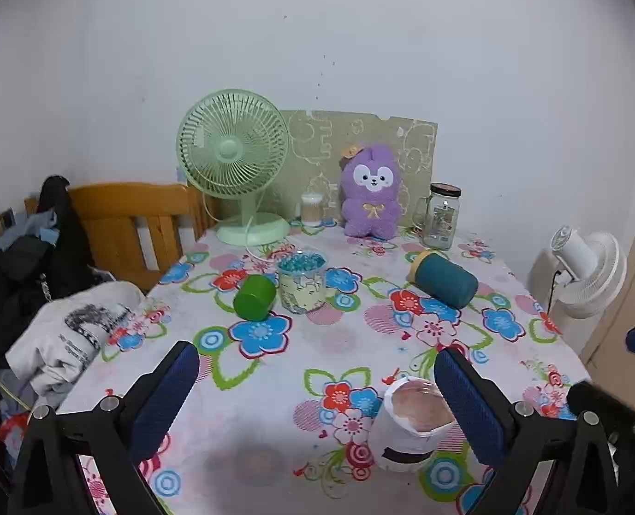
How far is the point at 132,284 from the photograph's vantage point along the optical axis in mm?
653

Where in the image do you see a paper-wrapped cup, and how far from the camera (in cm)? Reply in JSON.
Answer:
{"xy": [413, 432], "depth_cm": 16.5}

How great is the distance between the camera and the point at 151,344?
0.32m

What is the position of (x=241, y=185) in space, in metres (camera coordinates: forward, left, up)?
(0.520, 0.145, 0.138)

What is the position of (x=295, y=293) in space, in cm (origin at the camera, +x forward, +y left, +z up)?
(38.2, 2.9, -4.9)

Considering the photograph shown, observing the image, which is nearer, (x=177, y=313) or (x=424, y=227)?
(x=177, y=313)

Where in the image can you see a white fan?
[589, 273]

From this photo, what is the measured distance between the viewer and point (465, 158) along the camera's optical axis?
0.65 m

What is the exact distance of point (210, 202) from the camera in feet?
2.29

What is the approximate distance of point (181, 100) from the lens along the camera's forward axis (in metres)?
0.61

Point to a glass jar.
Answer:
(443,216)

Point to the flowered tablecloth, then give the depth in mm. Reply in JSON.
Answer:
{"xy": [340, 338], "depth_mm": 360}

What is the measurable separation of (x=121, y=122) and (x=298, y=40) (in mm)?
557

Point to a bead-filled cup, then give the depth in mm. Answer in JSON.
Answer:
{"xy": [303, 278], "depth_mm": 370}

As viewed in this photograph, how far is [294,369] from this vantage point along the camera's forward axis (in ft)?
1.02

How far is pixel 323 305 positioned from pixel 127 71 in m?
0.84

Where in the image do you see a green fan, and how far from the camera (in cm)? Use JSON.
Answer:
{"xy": [238, 158], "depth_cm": 47.7}

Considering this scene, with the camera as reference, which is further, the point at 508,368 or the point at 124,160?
the point at 124,160

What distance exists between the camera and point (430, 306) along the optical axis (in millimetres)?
419

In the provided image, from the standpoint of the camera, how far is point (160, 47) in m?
0.53

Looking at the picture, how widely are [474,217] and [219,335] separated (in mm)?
715

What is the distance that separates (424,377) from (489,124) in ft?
2.20

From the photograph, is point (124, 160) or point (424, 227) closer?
point (424, 227)
